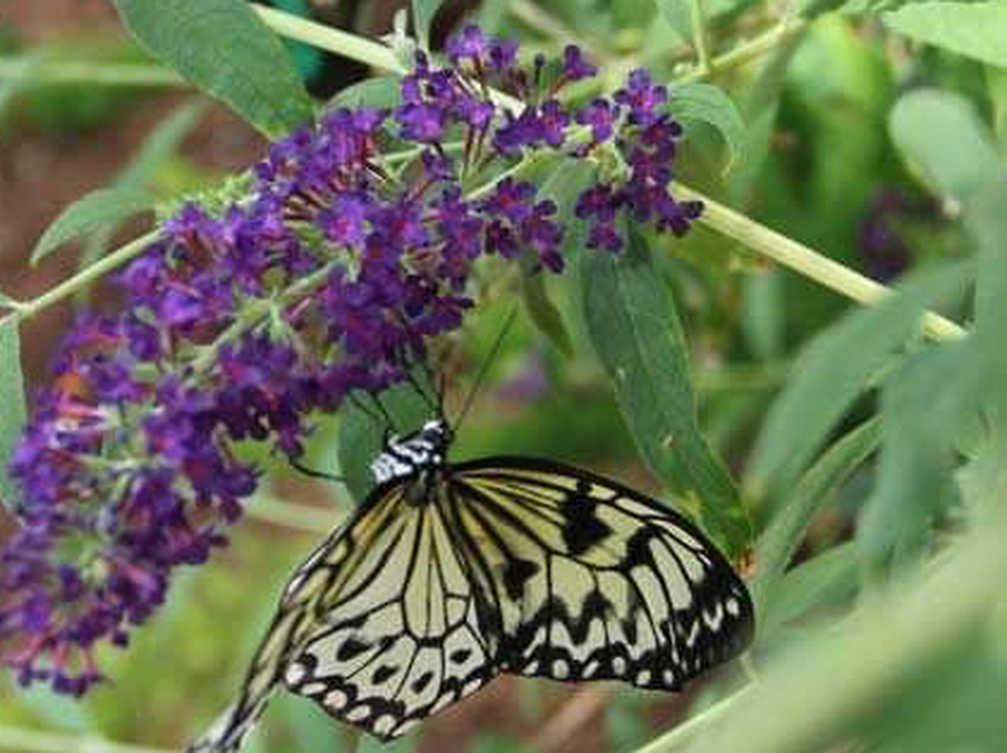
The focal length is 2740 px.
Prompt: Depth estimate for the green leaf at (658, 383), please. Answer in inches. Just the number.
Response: 18.1

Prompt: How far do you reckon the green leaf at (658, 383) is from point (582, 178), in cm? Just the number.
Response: 3.7

